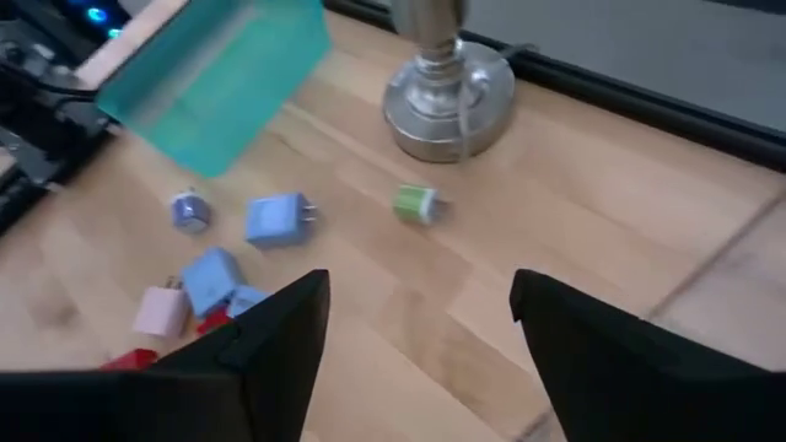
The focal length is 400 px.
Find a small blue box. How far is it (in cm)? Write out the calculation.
Location: (211, 275)
Opposite edges: (190, 297), (235, 262)
Size in pixels = sqrt((235 - 190)^2 + (297 - 262)^2) = 57 px
Physical size ≈ 5.1 cm
Depth = focal length * physical size / size in pixels = 400 * 5.1 / 57 = 35.8 cm
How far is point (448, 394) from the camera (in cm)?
30.3
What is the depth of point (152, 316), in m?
0.38
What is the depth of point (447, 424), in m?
0.29
